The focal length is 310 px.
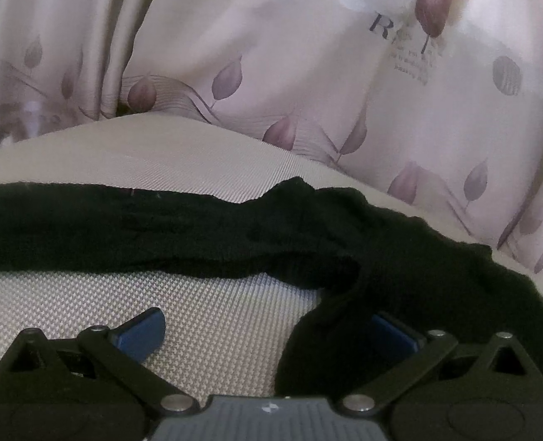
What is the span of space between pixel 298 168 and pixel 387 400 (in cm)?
49.6

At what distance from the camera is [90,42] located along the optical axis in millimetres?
465

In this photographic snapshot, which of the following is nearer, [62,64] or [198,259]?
[198,259]

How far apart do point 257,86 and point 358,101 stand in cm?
19.2

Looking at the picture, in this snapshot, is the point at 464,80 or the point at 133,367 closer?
the point at 133,367

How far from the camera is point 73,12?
1.564 ft

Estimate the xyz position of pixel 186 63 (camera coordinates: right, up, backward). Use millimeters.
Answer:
(-161, 302, -530)

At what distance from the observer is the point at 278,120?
1.917ft

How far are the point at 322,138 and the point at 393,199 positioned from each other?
183 millimetres

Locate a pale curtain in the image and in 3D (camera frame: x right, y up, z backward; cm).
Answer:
(273, 65), at (0.4, 29.2, -53.6)

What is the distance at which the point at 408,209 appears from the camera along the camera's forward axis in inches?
22.65

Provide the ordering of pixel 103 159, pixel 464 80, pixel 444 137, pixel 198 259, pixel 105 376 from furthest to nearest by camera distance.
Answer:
pixel 444 137, pixel 464 80, pixel 103 159, pixel 198 259, pixel 105 376

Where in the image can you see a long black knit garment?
[231, 232]

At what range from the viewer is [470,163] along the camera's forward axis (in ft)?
1.765

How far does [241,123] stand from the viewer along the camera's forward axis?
599mm

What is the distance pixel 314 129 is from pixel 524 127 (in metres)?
0.460

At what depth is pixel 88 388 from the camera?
0.182 feet

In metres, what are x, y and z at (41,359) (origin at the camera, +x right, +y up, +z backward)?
(-0.066, -0.039, -0.064)

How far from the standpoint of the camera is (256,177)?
0.452 m
